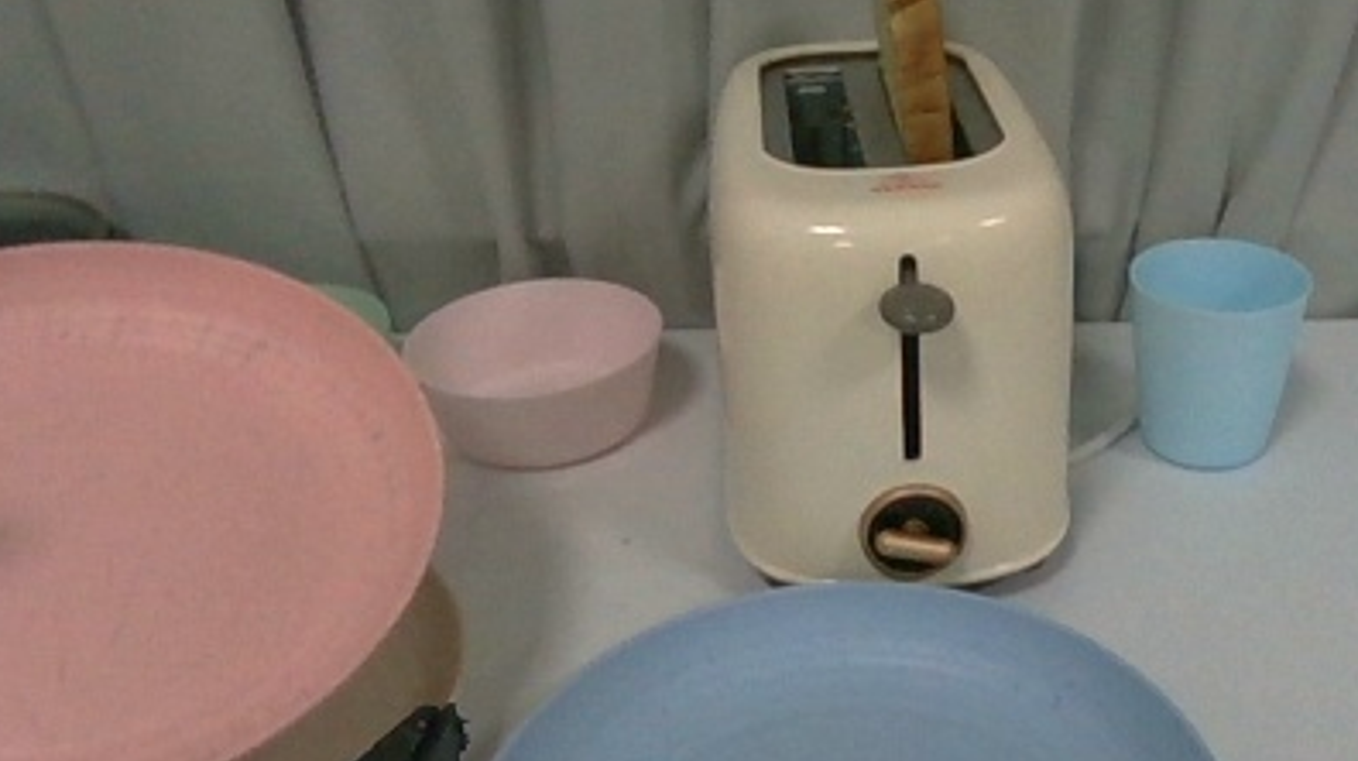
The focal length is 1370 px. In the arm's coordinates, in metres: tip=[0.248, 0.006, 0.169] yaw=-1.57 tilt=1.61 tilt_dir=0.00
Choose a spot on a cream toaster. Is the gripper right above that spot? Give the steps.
Cream toaster: pixel (896, 296)
Going straight down, the gripper lands: below the picture
Gap right in the picture ≈ 0.000 m
Gap up in the picture ≈ 0.331 m
Picture right, in the arm's axes = (cos(yaw), sin(yaw)) = (cos(-1.57), sin(-1.57)) = (0.001, -1.000)
Picture up, in the arm's axes = (-sin(yaw), cos(yaw)) = (1.000, 0.001)
Move = gap right × picture right + gap up × picture up = 0.000 × (0.001, -1.000) + 0.331 × (1.000, 0.001) = (0.331, 0.000) m
Target = tip + move = (0.248, 0.006) + (0.331, 0.000) = (0.579, 0.006) m
Length of the move = √(0.331² + 0.000²) = 0.331 m
Lined up (within 0.02 m)? 0.331 ≥ 0.02, so no
